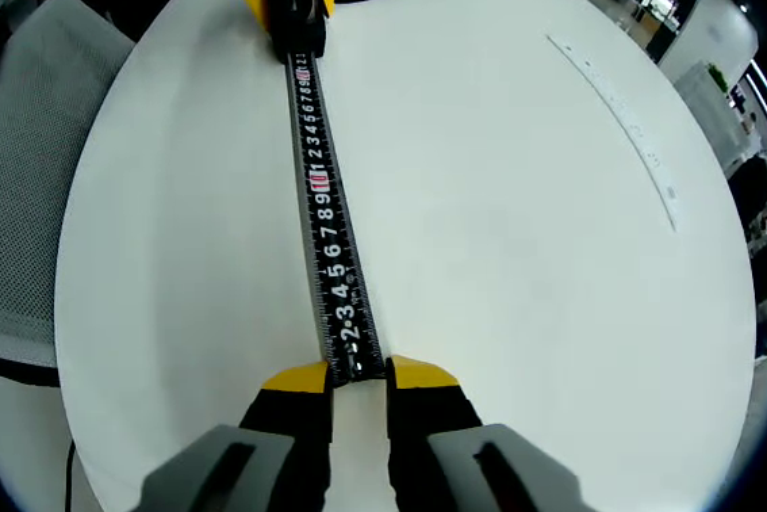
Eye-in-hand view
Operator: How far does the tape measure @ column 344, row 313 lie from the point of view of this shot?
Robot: Looking through the camera, the tape measure @ column 344, row 313 is about 11.8 cm away.
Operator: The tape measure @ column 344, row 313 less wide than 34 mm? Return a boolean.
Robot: True
